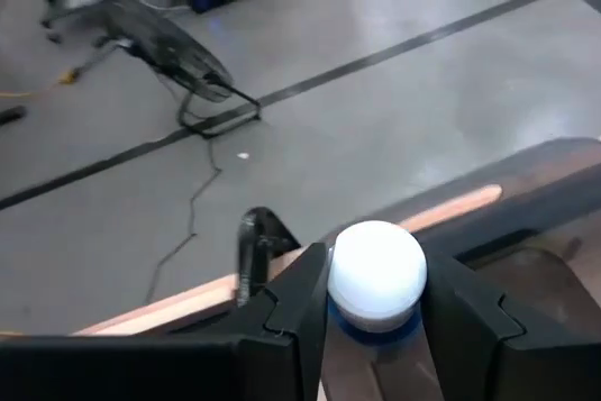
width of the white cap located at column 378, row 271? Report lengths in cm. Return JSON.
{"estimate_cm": 2.4}
